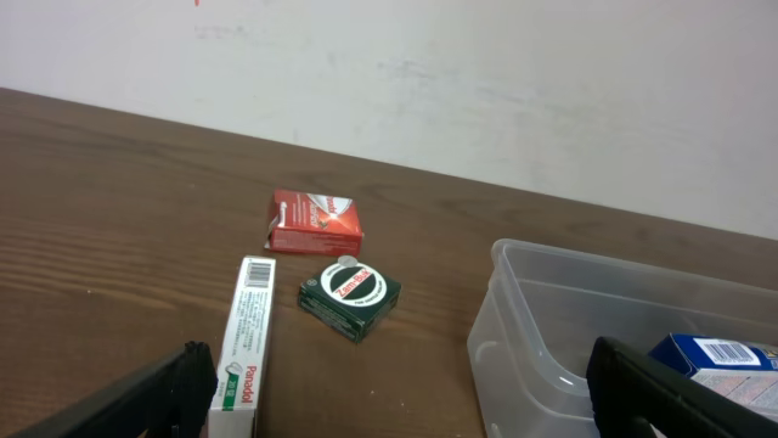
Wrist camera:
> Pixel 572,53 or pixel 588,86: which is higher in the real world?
pixel 572,53
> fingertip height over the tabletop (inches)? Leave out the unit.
6.8
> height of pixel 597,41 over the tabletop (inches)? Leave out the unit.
9.5
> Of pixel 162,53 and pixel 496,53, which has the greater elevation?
pixel 496,53
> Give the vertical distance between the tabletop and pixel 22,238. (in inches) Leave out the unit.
0.0
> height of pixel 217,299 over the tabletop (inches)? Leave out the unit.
0.0
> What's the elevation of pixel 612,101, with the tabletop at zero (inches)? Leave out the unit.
6.7
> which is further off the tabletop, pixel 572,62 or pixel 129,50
pixel 572,62
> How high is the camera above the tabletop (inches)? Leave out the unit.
9.8
